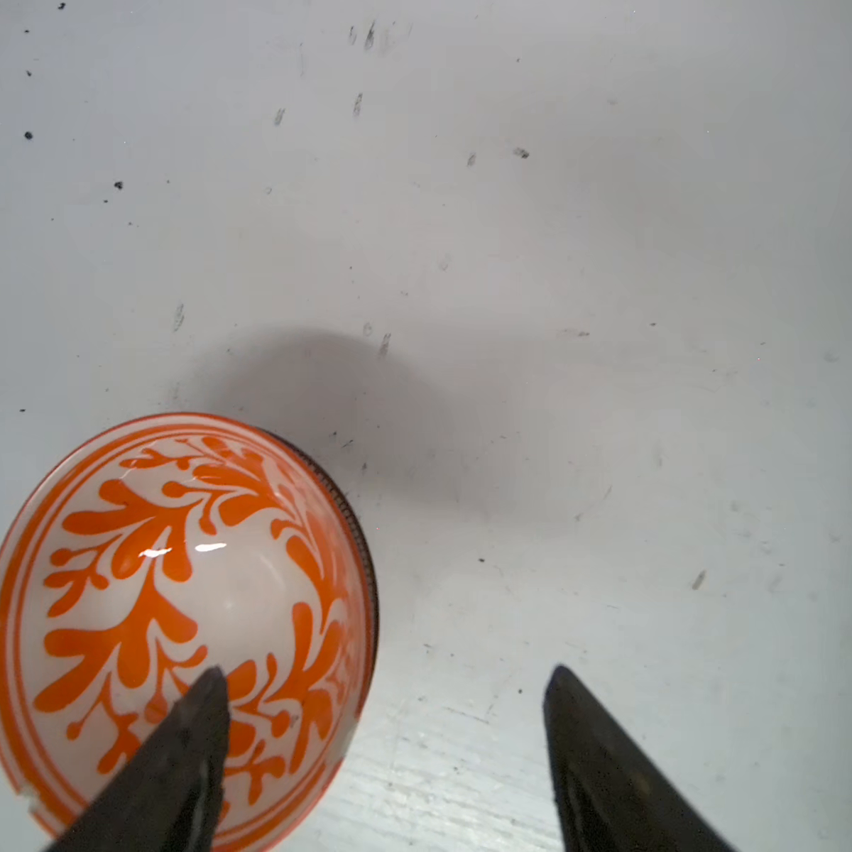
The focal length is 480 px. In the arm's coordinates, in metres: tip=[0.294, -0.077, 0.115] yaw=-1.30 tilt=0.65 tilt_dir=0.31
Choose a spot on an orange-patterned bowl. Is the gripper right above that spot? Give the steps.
Orange-patterned bowl: at (184, 557)
Spot straight below the gripper: (390, 595)
Gap right in the picture ≈ -0.082 m
Gap up in the picture ≈ 0.015 m
Picture right, in the arm's axes = (cos(yaw), sin(yaw)) = (cos(-1.30), sin(-1.30)) = (0.267, -0.964)
Picture up, in the arm's axes = (-sin(yaw), cos(yaw)) = (0.964, 0.267)
Move = gap right × picture right + gap up × picture up = -0.082 × (0.267, -0.964) + 0.015 × (0.964, 0.267) = (-0.007, 0.083) m
Goal = tip + move = (0.294, -0.077) + (-0.007, 0.083) = (0.287, 0.006) m
Distance to move = √((-0.007)² + 0.083²) = 0.083 m
Lined up (within 0.02 m)? 0.083 ≥ 0.02, so no
